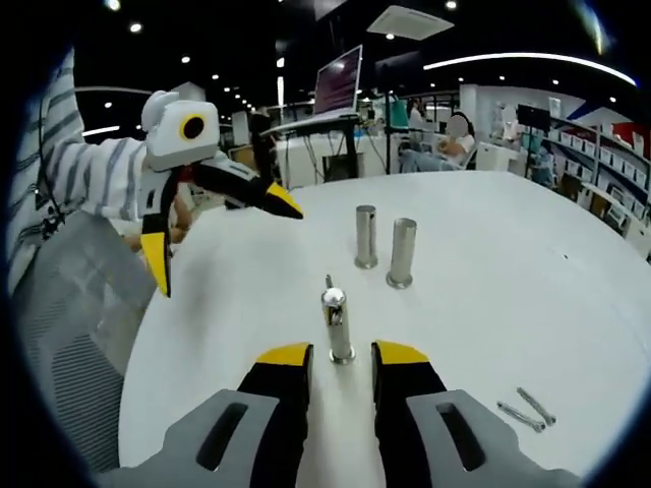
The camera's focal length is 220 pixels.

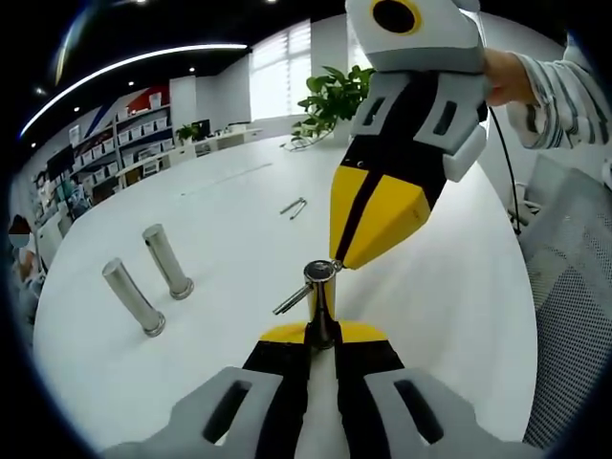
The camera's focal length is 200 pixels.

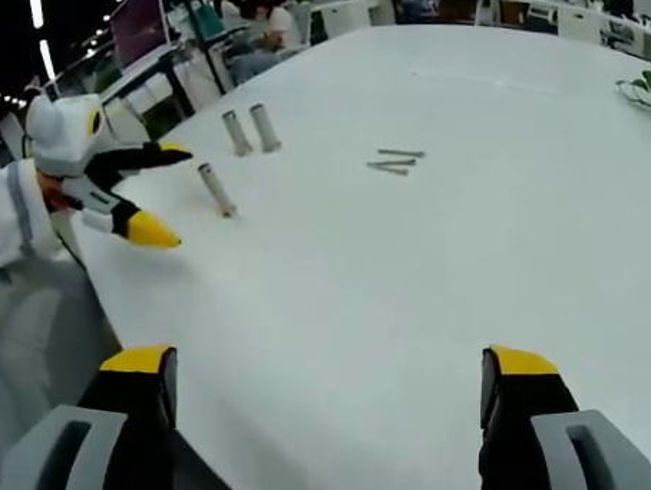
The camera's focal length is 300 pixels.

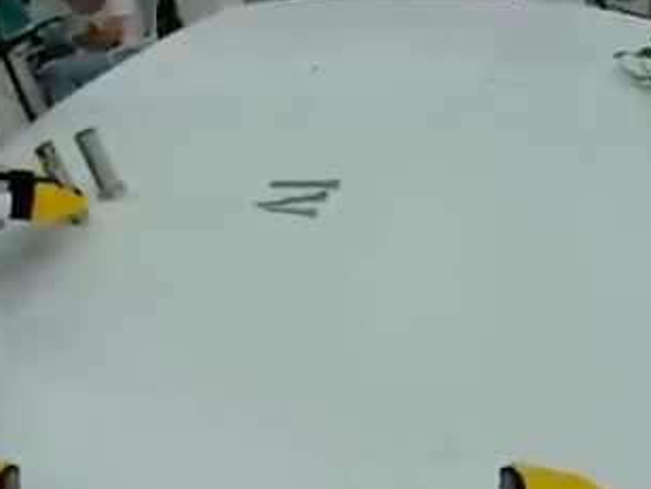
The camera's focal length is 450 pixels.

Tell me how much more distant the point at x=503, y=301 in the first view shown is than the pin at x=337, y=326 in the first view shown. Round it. 5 centimetres.
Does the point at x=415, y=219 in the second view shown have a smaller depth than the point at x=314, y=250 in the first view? Yep.
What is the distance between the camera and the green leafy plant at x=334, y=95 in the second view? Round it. 65 centimetres.
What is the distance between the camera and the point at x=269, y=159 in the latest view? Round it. 37 centimetres.
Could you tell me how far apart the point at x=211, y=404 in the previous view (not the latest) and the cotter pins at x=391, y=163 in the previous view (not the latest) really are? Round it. 27 centimetres.
